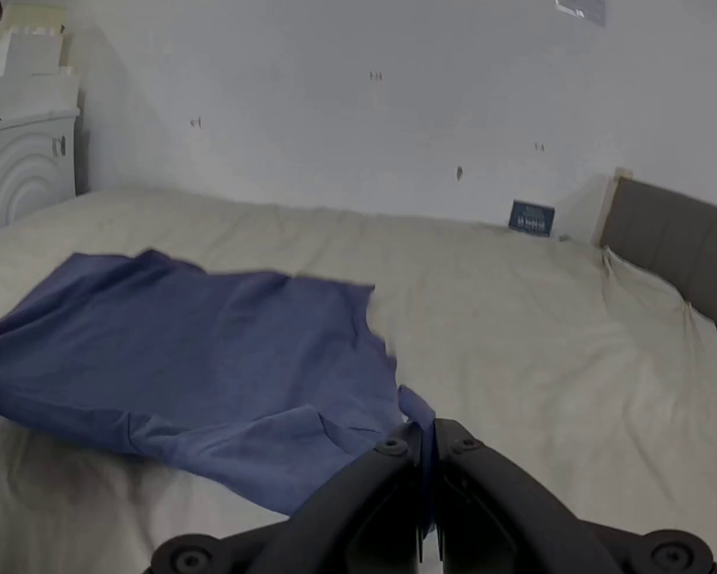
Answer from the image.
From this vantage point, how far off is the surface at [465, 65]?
910 mm
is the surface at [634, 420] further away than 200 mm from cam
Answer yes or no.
yes
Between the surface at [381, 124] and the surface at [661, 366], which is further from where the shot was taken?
the surface at [381, 124]
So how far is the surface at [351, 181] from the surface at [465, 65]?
556 mm
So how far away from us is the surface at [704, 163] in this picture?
859 mm
